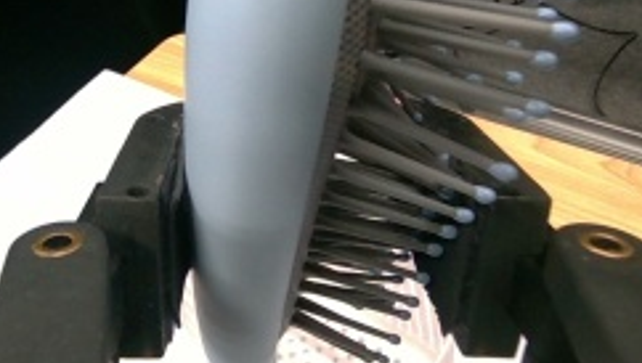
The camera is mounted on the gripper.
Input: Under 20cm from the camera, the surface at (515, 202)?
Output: Yes.
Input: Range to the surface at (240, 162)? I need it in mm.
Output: 67mm.
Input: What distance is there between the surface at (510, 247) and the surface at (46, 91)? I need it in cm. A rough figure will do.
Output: 133cm.
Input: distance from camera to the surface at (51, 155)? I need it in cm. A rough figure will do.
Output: 50cm.
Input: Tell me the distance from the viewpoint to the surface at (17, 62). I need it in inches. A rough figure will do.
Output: 44in.
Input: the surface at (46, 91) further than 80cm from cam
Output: Yes.
